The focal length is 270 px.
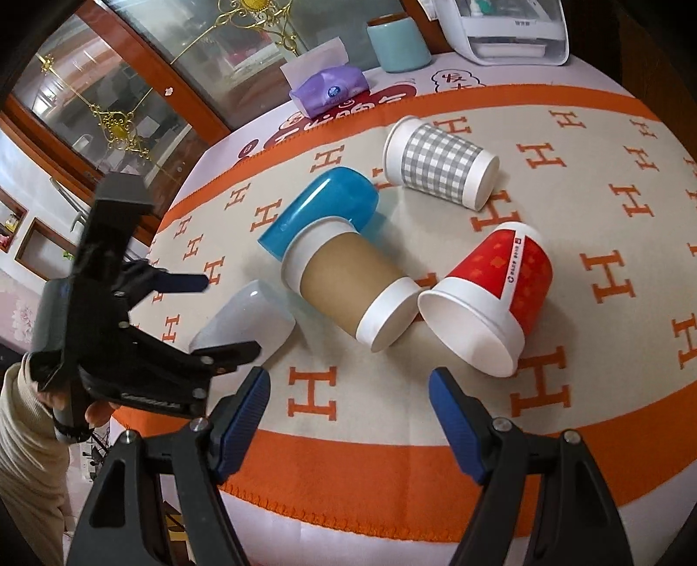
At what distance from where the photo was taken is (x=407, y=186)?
0.752 feet

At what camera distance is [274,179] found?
367mm

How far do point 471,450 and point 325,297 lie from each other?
0.417 feet

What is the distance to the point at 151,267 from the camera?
0.189m

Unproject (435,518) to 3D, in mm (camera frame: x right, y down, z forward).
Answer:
(59, 149, 129)

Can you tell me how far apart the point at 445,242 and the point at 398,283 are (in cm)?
8.4

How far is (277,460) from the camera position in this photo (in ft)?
0.632

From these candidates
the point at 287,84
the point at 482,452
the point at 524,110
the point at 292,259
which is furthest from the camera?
the point at 287,84

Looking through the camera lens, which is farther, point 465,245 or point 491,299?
point 465,245

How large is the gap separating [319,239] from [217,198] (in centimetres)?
38.0

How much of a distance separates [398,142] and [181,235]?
455 millimetres

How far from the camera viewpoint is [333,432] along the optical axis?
0.611 feet

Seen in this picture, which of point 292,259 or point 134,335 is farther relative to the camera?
point 292,259

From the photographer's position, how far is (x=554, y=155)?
0.629 feet

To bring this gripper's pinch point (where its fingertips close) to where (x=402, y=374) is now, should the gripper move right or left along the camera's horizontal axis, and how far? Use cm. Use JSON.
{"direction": "right", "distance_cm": 3.7}

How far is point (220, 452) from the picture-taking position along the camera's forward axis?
0.066 metres

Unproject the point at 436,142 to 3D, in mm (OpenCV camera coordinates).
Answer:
(69, -125, 178)

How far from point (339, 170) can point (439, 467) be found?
0.820ft

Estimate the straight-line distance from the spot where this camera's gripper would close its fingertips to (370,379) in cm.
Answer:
6.9

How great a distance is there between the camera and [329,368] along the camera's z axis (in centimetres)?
20.9

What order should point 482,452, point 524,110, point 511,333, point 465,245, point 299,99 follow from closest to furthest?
point 482,452 → point 511,333 → point 465,245 → point 524,110 → point 299,99

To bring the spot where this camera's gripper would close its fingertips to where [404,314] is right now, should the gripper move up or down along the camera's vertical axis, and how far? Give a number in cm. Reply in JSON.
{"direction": "up", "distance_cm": 2.7}

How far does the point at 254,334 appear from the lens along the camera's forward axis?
0.201m

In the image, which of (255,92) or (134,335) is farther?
(255,92)

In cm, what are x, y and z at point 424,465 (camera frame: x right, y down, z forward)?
(5.0, 11.2, 15.0)

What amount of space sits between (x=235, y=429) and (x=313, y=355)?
0.144 m

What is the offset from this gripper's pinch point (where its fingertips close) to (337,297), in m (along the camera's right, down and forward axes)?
(-0.009, -0.038, 0.038)
